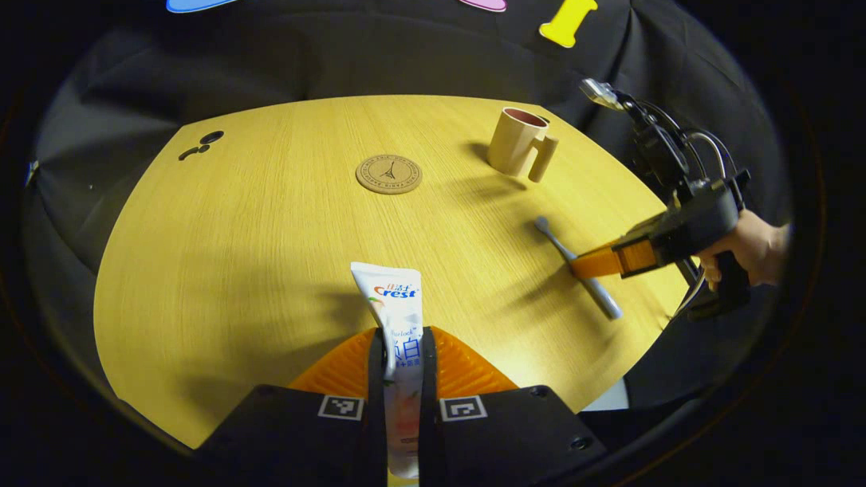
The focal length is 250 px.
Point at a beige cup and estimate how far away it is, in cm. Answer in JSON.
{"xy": [521, 127], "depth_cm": 31.3}
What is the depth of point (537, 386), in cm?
6.2
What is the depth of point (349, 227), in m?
0.273
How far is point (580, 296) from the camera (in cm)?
23.8
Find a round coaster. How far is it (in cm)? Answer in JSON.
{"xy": [387, 171], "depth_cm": 34.2}
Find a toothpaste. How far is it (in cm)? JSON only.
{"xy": [391, 284], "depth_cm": 14.1}
